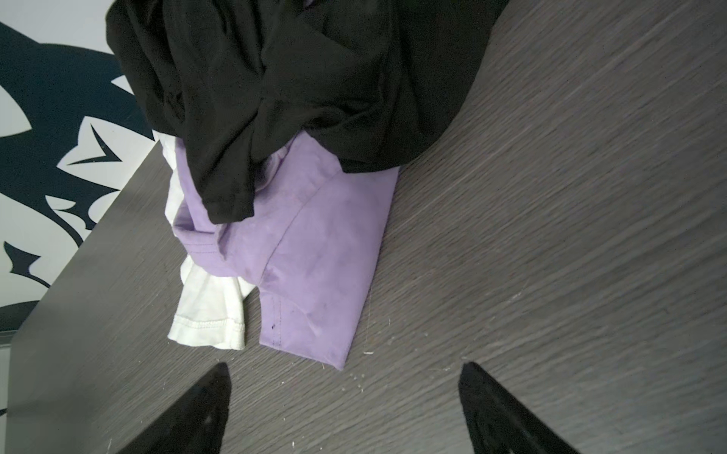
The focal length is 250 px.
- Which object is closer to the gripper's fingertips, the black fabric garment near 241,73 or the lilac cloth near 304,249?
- The lilac cloth.
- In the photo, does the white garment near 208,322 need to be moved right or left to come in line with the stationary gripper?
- Right.
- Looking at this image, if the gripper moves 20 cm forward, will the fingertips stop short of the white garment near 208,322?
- No.
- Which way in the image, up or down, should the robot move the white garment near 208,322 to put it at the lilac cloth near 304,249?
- Up.
